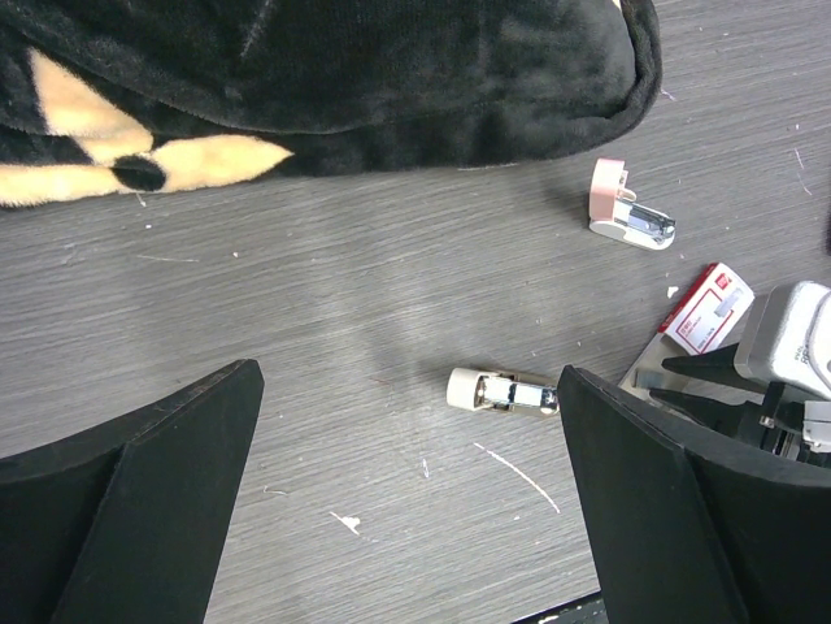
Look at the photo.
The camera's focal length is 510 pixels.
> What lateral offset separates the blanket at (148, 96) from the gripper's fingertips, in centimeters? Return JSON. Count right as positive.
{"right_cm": -11.9}
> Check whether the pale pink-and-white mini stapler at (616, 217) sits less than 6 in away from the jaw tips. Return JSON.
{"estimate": false}
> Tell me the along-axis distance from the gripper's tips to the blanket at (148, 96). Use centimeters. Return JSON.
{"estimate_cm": 13.8}
